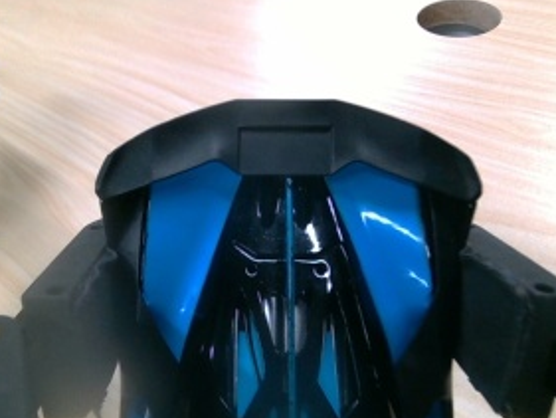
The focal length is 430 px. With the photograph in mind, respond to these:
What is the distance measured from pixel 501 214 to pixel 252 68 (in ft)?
0.553

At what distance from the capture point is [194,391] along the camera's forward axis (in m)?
0.077

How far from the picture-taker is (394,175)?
0.252 ft

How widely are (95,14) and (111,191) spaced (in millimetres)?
352

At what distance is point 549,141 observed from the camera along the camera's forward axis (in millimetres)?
210

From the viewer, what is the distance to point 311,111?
0.076 m

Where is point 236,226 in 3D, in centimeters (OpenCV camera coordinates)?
(-0.8, 0.3, 7.7)

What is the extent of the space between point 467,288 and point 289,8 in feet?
0.959

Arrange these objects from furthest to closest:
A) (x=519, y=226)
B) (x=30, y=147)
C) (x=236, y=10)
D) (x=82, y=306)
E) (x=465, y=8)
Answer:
1. (x=236, y=10)
2. (x=465, y=8)
3. (x=30, y=147)
4. (x=519, y=226)
5. (x=82, y=306)

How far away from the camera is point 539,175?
0.197 m

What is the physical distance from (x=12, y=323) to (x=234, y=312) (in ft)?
0.118

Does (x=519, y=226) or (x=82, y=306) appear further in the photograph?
(x=519, y=226)

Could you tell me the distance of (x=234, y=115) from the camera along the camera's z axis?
0.075 meters

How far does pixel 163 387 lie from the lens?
7.4 cm

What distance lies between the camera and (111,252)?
75 mm

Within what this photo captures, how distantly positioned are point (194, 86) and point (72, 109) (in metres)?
0.083

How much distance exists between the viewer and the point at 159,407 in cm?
7.4

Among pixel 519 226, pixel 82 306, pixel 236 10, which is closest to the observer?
pixel 82 306

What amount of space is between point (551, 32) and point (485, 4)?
1.91 inches

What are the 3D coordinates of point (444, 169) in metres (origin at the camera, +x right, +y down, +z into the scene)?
(0.028, -0.007, 0.077)

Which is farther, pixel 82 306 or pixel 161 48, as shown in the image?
pixel 161 48

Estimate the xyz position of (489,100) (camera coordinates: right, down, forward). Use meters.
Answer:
(0.108, -0.056, 0.232)

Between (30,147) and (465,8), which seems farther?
(465,8)
